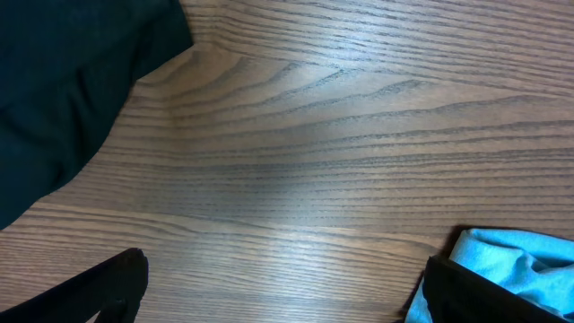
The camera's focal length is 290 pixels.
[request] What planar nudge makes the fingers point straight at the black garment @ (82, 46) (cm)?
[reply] 11.4 cm to the left, 5.9 cm up.
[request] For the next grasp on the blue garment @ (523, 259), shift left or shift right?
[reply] Right.
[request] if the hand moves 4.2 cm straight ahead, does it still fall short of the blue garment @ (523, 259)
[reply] Yes.
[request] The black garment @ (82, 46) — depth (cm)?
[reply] Around 16.1 cm.
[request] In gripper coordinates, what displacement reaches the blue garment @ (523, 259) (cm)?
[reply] 18.0 cm to the right, 9.1 cm down, 9.4 cm forward.
